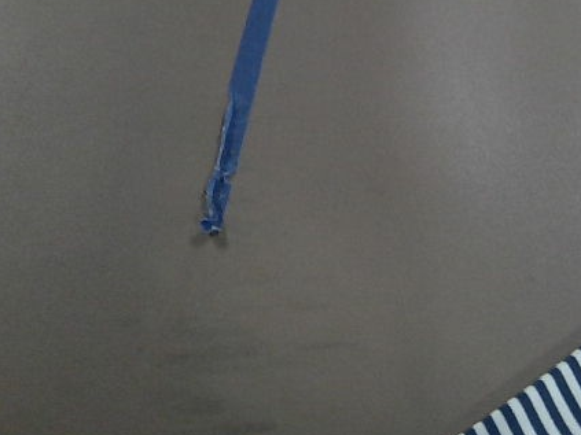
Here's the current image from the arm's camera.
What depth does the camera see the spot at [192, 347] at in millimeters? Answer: 194 millimeters
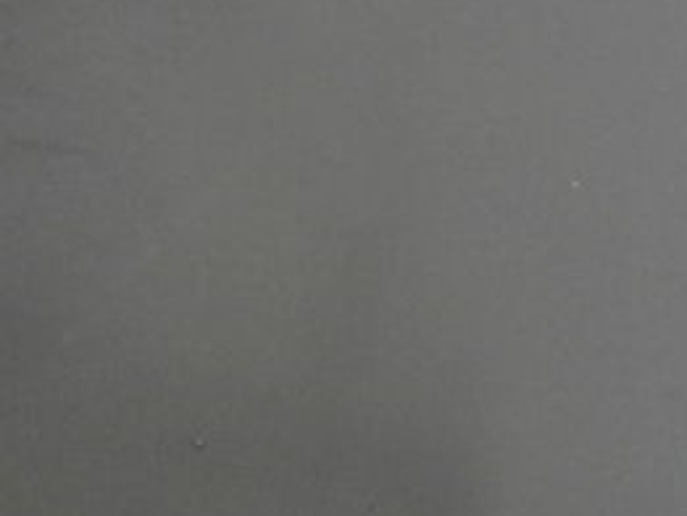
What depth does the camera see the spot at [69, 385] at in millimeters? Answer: 256 millimeters
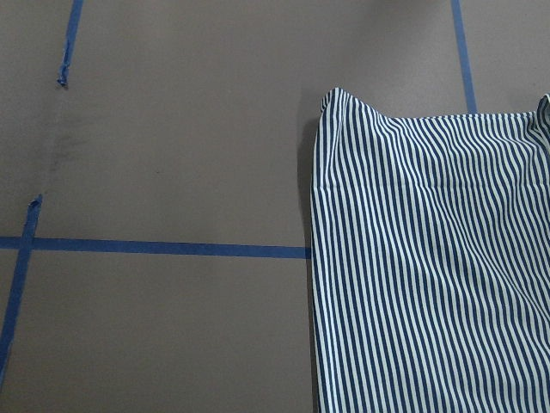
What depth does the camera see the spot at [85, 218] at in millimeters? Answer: 336 millimeters
